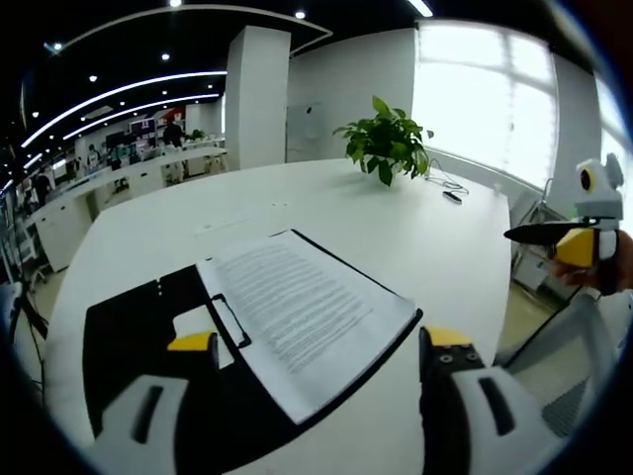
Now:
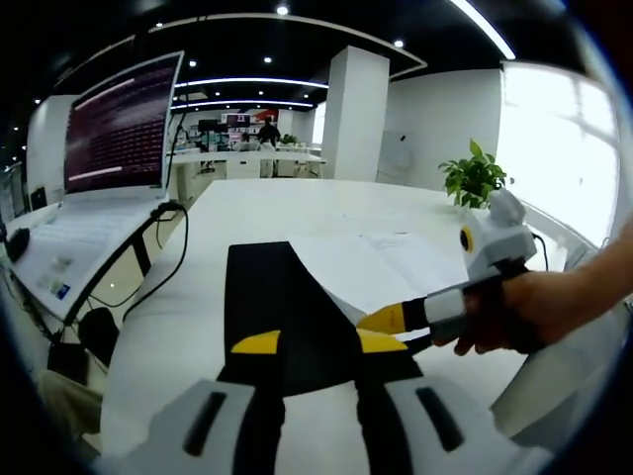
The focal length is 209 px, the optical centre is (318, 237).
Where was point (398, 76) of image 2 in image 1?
[301, 49]
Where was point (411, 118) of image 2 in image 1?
[317, 89]
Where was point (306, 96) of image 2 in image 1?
[210, 86]
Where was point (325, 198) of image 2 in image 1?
[198, 204]
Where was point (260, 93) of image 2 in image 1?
[164, 93]
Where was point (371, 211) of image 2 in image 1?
[246, 208]
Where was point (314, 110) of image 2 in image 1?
[220, 99]
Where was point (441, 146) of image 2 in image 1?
[351, 112]
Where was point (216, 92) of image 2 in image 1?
[120, 102]
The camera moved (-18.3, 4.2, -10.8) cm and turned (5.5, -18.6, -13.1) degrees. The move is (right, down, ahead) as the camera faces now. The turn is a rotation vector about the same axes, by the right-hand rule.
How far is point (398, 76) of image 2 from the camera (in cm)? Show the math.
Same point in image 1: (301, 49)
Lens distortion: too large to triangulate
Depth by eye: about 300.3 cm
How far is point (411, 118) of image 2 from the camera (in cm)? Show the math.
Same point in image 1: (317, 89)
Lens distortion: too large to triangulate
Depth by eye: about 290.4 cm
